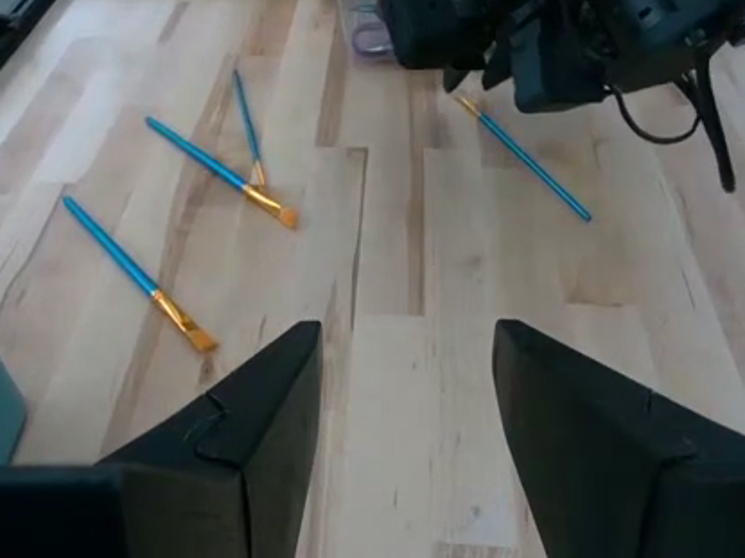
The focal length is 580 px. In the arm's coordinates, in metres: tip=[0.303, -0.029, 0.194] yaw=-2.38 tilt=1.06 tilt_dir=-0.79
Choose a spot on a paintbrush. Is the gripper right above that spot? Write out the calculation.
Paintbrush: pixel (201, 341)
Going straight down, the gripper lands: below the image
Gap right in the image: about -0.113 m
Gap up in the image: about 0.125 m
Image right, in the arm's axes = (cos(yaw), sin(yaw)) = (cos(-2.38), sin(-2.38)) = (-0.724, -0.690)
Image up, in the arm's axes = (-sin(yaw), cos(yaw)) = (0.690, -0.724)
Move = gap right * image right + gap up * image up = -0.113 * (-0.724, -0.690) + 0.125 * (0.690, -0.724) = (0.168, -0.013) m
Target = tip + move = (0.303, -0.029) + (0.168, -0.013) = (0.471, -0.042) m
Length of the move = sqrt(0.168^2 + (-0.013)^2) = 0.169 m
Lined up (within 0.02 m)? 0.169 >= 0.02, so no
